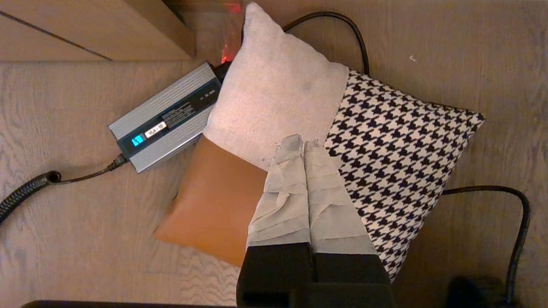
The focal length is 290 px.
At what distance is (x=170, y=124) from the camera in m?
0.508

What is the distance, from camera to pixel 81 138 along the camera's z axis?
569 millimetres

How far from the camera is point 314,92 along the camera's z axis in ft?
1.410

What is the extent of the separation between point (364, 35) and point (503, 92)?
11.07 inches

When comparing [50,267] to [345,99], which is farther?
[50,267]

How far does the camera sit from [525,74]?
542mm

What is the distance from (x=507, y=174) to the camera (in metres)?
0.556

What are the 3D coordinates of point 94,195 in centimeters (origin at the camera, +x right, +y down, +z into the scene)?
(-35.9, 8.4, 58.0)

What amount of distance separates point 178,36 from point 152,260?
0.433 m

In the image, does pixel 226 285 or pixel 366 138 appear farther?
pixel 226 285

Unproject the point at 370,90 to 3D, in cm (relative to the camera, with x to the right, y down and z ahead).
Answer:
(14.7, -9.9, 45.2)

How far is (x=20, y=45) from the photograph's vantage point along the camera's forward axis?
447mm

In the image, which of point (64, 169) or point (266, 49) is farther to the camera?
point (64, 169)

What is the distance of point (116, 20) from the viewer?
342 millimetres

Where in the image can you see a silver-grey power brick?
(163, 116)

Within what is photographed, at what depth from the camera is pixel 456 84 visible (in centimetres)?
54.6

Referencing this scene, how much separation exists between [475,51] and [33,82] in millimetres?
838

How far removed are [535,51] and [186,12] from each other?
643 millimetres
